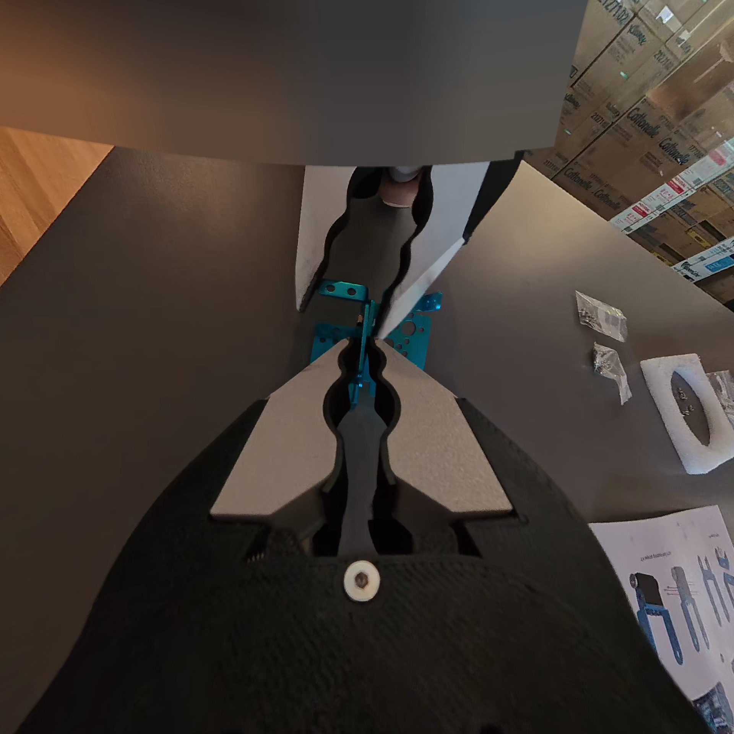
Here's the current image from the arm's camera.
**Using depth, how far is the flat blue plate at (415, 332) from the two-hole strip at (339, 289)?
1) 25 millimetres
2) 48 millimetres**
2) 48 millimetres

**Which object has the greater depth, the flat blue plate at (415, 332) or pixel (215, 666)?
1) the flat blue plate at (415, 332)
2) pixel (215, 666)**
1) the flat blue plate at (415, 332)

**Calculate the distance from pixel (235, 173) to pixel (176, 275).
1) 9 millimetres
2) 40 millimetres
3) 19 millimetres
4) 82 millimetres**
4) 82 millimetres

**quick q: the two-hole strip at (339, 289) under 200 millimetres from the cam?
1) Yes
2) No**
1) Yes

